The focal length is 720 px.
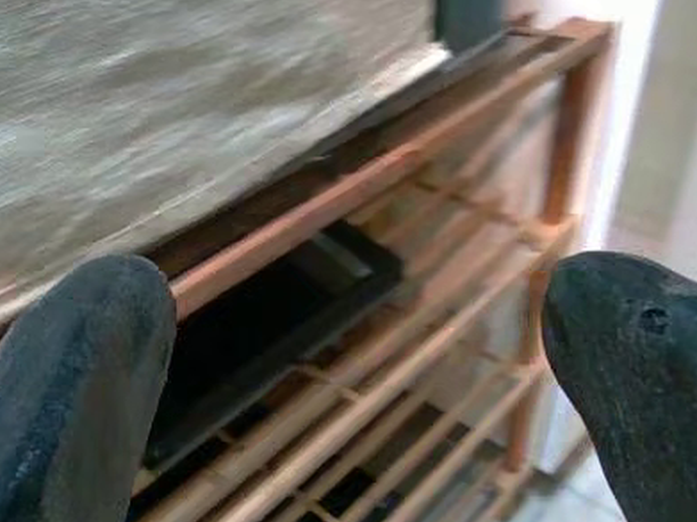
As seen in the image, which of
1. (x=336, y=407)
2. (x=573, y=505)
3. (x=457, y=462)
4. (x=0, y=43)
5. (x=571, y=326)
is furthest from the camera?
(x=573, y=505)

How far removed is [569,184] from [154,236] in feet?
1.496

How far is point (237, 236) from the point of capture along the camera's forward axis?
13.94 inches

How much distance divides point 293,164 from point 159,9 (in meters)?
0.112

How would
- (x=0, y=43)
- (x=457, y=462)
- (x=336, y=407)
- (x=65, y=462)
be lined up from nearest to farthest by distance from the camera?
(x=65, y=462)
(x=0, y=43)
(x=336, y=407)
(x=457, y=462)

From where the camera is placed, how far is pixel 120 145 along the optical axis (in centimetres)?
27.8

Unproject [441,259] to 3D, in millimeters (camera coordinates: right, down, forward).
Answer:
(83, -2, 655)

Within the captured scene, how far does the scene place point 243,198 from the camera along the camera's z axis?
34.7cm

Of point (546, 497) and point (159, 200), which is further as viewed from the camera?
point (546, 497)

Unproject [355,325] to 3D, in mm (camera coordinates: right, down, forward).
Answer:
(5, 50, 566)

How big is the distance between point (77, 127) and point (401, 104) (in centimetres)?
21.8

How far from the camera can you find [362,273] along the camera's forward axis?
569 millimetres

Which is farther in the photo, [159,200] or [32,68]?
[159,200]

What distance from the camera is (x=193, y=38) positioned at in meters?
0.286

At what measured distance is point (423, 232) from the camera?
676 millimetres

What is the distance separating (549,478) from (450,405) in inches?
10.97

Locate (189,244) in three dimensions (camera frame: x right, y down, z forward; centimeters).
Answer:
(-7.7, -0.8, 34.3)

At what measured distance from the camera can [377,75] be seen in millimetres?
387

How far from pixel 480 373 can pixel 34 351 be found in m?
0.758

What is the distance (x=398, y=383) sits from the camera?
1.740 ft

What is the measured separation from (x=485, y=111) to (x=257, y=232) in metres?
0.193

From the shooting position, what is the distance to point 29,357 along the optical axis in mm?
68

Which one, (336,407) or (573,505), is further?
(573,505)
